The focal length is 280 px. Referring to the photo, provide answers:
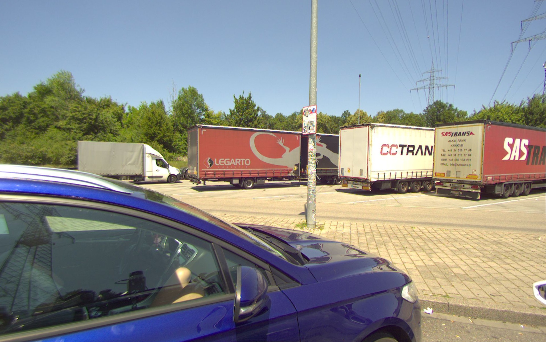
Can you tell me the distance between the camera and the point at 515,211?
10.7m

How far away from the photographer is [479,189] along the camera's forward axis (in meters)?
18.7

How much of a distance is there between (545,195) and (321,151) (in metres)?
13.6

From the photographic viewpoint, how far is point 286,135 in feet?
67.3

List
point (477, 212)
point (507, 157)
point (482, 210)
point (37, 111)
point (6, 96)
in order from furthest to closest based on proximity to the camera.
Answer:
point (37, 111) → point (6, 96) → point (507, 157) → point (482, 210) → point (477, 212)

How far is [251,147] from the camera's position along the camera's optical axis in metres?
19.2

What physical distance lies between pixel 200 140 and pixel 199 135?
0.29 m

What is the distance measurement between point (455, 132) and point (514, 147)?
13.9ft

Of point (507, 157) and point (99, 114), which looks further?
point (99, 114)

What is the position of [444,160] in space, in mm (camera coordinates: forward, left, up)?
(15739, -9550, 686)

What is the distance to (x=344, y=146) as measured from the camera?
17.4 meters

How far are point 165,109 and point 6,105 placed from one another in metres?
19.8

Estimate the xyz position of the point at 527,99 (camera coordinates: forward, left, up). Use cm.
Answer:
(3580, -3227, 897)

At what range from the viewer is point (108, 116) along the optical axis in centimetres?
4003

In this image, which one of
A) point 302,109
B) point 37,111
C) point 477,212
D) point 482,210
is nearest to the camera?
point 302,109

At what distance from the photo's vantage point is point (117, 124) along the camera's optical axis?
42555 mm

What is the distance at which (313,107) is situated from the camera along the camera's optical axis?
20.9 feet

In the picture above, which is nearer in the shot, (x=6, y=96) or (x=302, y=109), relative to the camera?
(x=302, y=109)

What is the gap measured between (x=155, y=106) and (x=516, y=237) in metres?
44.9

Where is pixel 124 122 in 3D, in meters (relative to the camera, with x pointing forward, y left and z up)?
(43.16, 23.21, 7.45)

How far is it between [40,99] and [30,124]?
7.54 m

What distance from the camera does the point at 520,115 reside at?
3614 cm

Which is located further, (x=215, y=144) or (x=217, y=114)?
(x=217, y=114)
